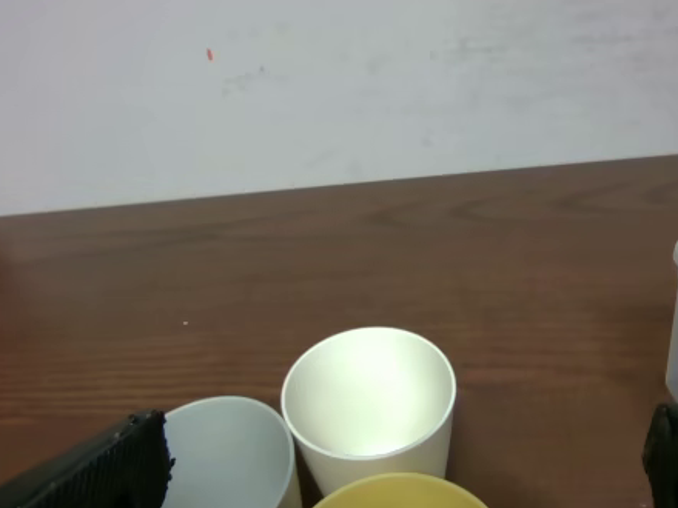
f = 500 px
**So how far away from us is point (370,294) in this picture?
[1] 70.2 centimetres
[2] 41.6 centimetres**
[2] 41.6 centimetres

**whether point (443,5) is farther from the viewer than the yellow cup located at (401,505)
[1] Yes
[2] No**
[1] Yes

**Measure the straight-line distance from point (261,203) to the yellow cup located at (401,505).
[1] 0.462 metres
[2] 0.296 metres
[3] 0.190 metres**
[1] 0.462 metres

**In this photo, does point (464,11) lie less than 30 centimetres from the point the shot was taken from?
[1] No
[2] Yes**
[1] No

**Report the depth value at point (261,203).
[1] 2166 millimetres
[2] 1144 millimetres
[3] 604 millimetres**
[3] 604 millimetres

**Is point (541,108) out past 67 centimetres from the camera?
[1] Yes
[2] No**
[2] No

